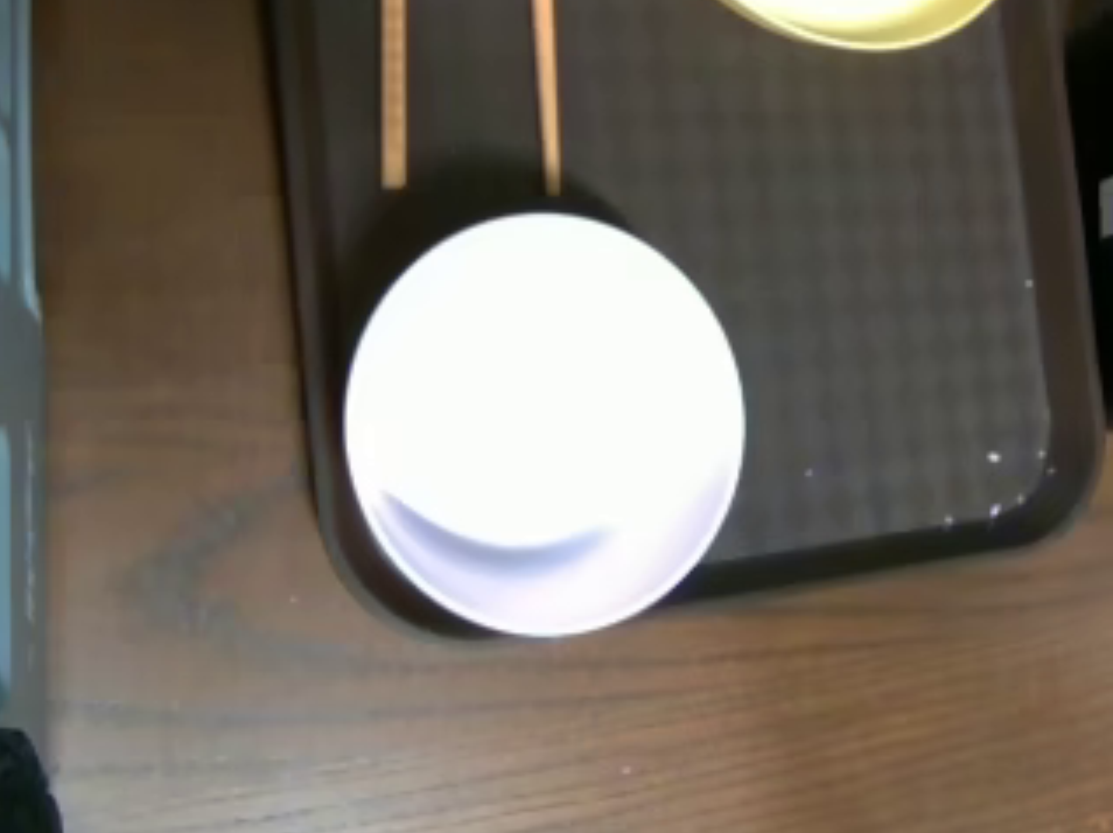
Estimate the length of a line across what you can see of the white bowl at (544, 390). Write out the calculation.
Real span ≈ 12.0 cm
Opposite edges: (399, 279), (688, 569)
Apparent span = √((688 - 399)² + (569 - 279)²) = 409 px
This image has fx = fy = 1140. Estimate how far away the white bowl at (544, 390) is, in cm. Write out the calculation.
Distance from the camera = focal length × real span / apparent span = 1140 × 12.0 / 409 = 33.4 cm
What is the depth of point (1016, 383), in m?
0.441
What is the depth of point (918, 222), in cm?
43.0
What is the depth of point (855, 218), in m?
0.420
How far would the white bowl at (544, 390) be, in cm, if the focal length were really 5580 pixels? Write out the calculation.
Distance from the camera = focal length × real span / apparent span = 5580 × 12.0 / 409 = 163.7 cm
